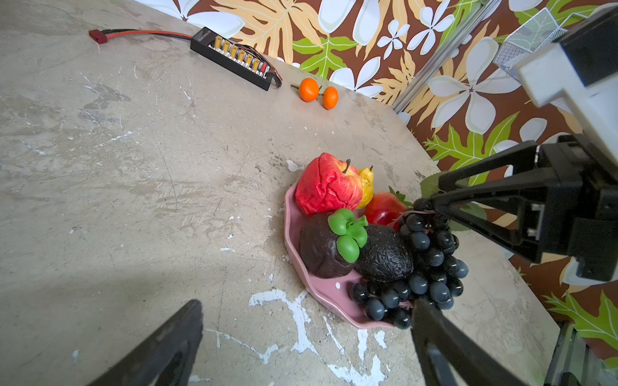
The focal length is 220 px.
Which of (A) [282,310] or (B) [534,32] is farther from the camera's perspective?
(B) [534,32]

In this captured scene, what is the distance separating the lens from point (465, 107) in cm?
67.9

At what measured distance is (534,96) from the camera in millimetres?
150

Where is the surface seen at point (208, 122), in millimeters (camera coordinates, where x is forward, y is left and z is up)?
(285, 130, 85)

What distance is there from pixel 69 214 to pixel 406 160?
60.0 cm

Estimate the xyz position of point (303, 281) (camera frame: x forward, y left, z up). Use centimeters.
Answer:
(20.8, 0.3, -8.1)

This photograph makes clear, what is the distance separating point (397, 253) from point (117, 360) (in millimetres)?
233

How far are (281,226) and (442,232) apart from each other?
17.1cm

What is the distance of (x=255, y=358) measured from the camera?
167 mm

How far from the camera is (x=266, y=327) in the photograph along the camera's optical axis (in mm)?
183

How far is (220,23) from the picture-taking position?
1.519ft

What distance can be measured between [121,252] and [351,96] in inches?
24.62

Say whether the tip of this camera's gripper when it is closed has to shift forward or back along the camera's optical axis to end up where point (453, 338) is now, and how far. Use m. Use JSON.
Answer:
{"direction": "back", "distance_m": 0.024}

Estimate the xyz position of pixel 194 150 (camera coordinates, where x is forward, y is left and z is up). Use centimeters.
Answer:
(24.9, 12.9, 4.4)

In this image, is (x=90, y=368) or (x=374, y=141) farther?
(x=374, y=141)

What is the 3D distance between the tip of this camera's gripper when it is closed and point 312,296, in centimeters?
13.5

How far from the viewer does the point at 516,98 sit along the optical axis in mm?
582

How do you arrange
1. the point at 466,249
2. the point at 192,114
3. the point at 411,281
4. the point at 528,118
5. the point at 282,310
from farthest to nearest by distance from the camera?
the point at 528,118
the point at 466,249
the point at 192,114
the point at 411,281
the point at 282,310

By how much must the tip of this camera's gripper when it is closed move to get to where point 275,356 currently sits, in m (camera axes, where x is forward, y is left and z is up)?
(0.080, 0.026, -0.075)

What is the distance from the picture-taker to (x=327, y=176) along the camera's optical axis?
0.735ft

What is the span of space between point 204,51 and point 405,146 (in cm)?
52.6

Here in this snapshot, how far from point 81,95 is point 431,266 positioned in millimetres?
392

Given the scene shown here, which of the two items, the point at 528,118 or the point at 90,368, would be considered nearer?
the point at 90,368

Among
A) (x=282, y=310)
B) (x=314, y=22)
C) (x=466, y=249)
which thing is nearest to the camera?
(x=282, y=310)

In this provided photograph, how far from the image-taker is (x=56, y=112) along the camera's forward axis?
197 mm

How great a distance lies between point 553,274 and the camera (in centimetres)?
52.3

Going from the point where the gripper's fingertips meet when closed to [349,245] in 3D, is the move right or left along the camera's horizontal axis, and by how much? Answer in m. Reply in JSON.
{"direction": "right", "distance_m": 0.036}
